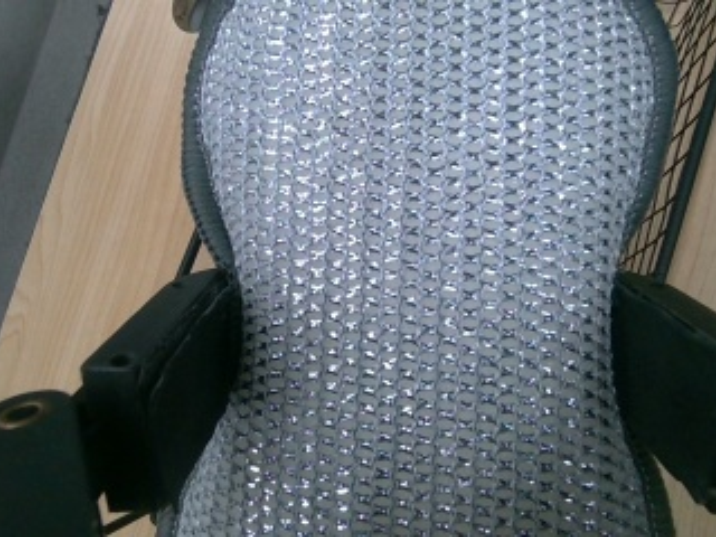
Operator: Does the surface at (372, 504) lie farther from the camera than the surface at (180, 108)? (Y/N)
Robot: N
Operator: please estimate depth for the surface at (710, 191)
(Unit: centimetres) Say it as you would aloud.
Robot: twenty-one centimetres
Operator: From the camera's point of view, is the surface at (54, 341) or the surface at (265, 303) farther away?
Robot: the surface at (54, 341)
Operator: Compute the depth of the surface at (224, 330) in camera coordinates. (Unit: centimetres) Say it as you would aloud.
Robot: eight centimetres
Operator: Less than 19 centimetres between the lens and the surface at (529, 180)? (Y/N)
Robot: Y
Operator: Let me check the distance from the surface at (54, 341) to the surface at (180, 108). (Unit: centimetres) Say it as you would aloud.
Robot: nineteen centimetres
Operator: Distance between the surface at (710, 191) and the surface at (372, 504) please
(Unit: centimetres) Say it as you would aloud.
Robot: twenty-two centimetres
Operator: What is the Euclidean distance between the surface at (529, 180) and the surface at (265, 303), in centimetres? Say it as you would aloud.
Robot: five centimetres
